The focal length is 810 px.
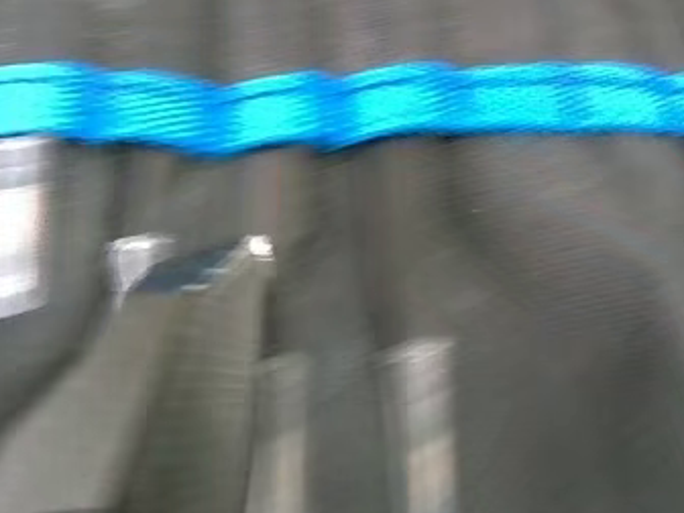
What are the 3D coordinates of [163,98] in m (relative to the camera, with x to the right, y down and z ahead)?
(-0.030, -0.027, 0.136)

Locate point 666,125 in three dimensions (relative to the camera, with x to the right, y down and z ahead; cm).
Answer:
(6.0, -2.4, 14.3)

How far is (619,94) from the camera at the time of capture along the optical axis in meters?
0.144

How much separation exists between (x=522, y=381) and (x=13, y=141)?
0.089 m

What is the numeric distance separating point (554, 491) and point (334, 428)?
3.4 centimetres

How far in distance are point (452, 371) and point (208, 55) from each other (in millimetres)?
70

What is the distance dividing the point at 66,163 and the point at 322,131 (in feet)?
0.135

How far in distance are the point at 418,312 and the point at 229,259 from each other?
0.103 feet

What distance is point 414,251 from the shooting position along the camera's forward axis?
127mm

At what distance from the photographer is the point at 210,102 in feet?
0.452

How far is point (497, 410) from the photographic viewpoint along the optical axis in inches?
5.05

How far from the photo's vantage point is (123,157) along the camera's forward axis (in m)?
0.130

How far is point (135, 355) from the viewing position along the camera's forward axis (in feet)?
0.247

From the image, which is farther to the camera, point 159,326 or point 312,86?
point 312,86

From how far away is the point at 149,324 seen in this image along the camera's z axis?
0.080 m

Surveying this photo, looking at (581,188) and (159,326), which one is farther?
(581,188)

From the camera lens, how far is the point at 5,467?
0.068 m

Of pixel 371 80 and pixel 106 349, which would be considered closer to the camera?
pixel 106 349

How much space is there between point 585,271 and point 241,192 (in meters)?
0.059

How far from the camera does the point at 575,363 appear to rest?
133 millimetres

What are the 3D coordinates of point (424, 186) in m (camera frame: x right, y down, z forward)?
(0.014, -0.012, 0.134)
